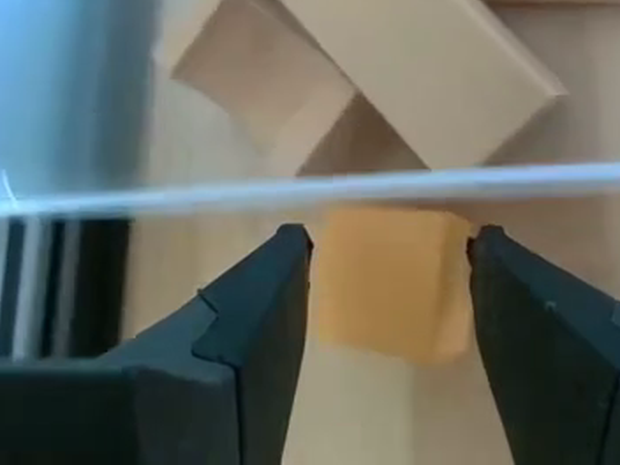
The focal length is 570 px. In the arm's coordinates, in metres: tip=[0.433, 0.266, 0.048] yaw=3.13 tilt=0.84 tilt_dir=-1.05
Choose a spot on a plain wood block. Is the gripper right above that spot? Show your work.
Plain wood block: pixel (381, 282)
Going straight down, the gripper lands at: (416, 263)
Error right in the image: about -0.008 m
Error up in the image: about -0.003 m
Image right, in the arm's axes = (cos(yaw), sin(yaw)) = (cos(3.13), sin(3.13)) = (-1.000, 0.012)
Image up, in the arm's axes = (-sin(yaw), cos(yaw)) = (-0.012, -1.000)
Move = error right * image right + error up * image up = -0.008 * (-1.000, 0.012) + (-0.003) * (-0.012, -1.000) = (0.008, 0.003) m
Target = tip + move = (0.433, 0.266) + (0.008, 0.003) = (0.441, 0.269) m
Distance to move = sqrt(0.008^2 + 0.003^2) = 0.009 m
Lined up (within 0.02 m)? 0.009 < 0.02, so yes
